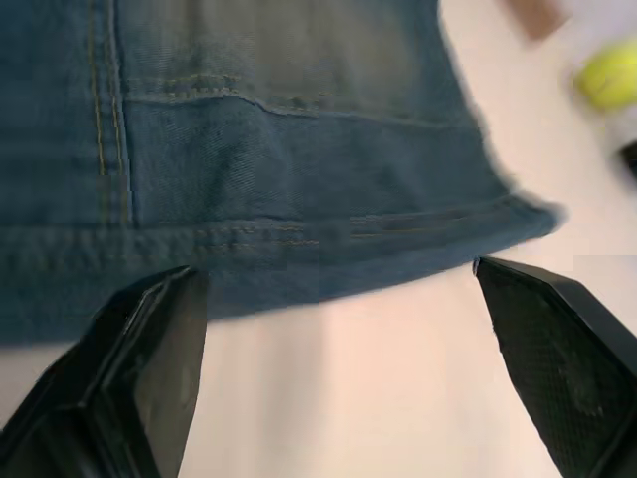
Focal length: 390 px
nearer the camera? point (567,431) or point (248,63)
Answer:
point (567,431)
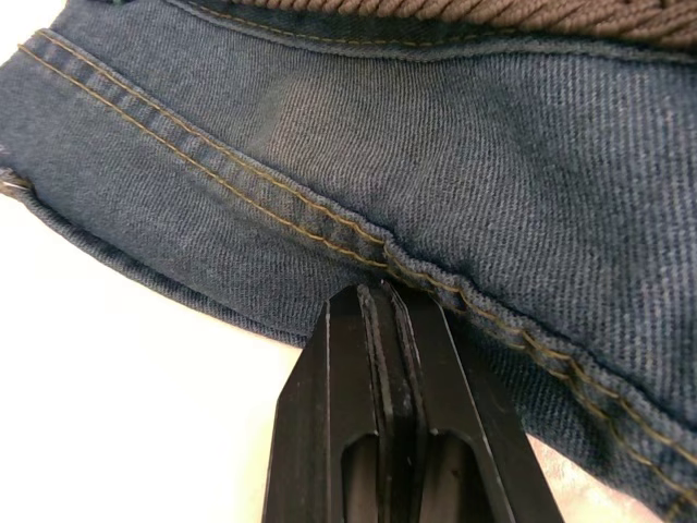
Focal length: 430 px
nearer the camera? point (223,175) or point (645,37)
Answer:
point (645,37)
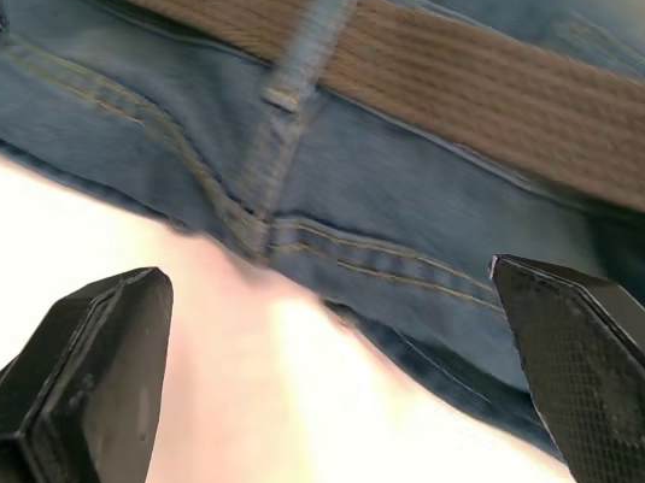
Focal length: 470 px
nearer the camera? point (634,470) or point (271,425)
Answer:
point (634,470)
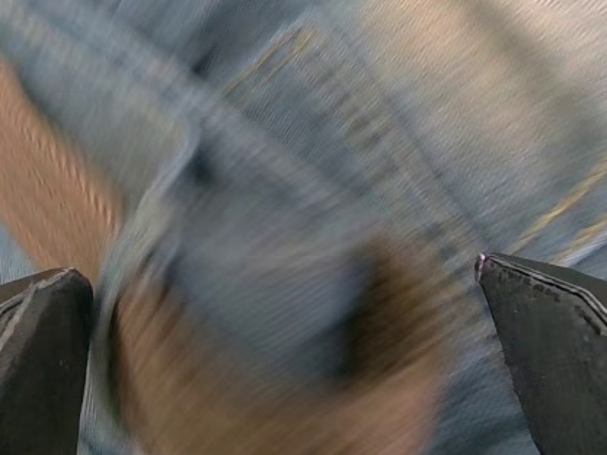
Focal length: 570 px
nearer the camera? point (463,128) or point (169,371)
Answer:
point (169,371)
